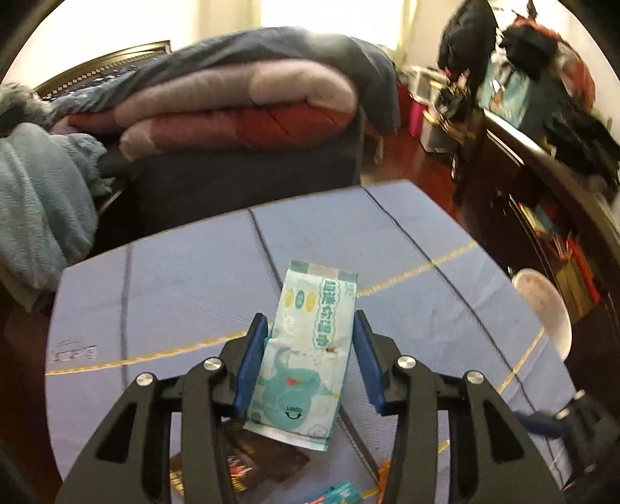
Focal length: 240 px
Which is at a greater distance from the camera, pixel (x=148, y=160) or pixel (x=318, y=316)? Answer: pixel (x=148, y=160)
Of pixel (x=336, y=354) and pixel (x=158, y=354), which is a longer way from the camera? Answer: pixel (x=158, y=354)
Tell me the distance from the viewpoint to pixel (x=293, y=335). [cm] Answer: 11.0
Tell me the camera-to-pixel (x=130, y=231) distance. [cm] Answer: 52.1
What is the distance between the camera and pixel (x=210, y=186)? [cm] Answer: 46.0
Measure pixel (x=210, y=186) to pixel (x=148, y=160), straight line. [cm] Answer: 18.9
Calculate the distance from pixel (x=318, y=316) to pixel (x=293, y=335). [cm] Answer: 1.5
